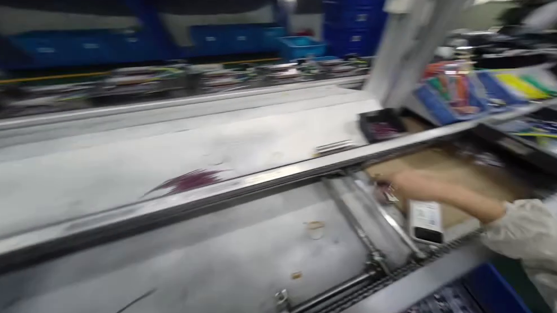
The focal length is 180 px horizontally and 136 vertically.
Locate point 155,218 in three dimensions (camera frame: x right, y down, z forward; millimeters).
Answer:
(-246, 170, 430)

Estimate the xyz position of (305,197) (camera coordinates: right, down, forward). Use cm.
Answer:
(7.7, 14.9, 47.8)

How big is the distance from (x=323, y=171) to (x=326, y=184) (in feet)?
0.244

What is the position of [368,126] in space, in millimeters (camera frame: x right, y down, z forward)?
(272, -119, 492)

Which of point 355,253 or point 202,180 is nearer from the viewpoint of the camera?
point 355,253

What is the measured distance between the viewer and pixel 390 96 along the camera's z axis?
0.570 meters

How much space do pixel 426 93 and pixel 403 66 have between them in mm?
151

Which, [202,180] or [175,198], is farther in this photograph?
[202,180]

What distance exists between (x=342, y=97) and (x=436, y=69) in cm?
38.1

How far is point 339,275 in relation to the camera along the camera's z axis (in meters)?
0.350

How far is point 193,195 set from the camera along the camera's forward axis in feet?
1.390

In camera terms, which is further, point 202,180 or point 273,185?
point 202,180

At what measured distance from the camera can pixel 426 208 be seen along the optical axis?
374 millimetres

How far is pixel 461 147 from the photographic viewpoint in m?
0.519

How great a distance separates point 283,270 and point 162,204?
0.310m

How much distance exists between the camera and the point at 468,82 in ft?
1.728

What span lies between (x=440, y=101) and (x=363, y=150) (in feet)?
1.278

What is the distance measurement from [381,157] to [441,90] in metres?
0.417

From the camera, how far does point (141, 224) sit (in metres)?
0.431

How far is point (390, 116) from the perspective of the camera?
20.60 inches

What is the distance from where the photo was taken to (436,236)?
0.333 metres
